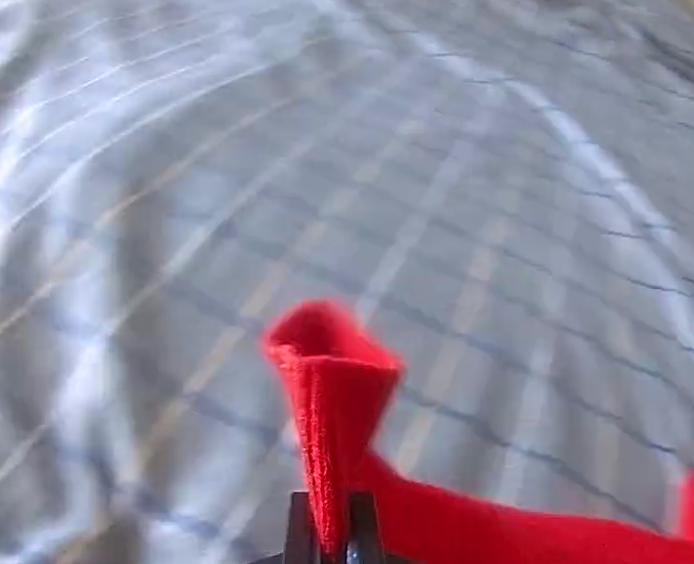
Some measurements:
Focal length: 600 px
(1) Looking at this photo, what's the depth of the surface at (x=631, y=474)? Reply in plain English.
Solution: The camera is 28.1 centimeters from the surface at (x=631, y=474).
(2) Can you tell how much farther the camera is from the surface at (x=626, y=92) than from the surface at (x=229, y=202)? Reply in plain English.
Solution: Roughly 45.2 centimeters farther from the camera.
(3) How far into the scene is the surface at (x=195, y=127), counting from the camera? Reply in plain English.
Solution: Somewhere near 42.1 centimeters.
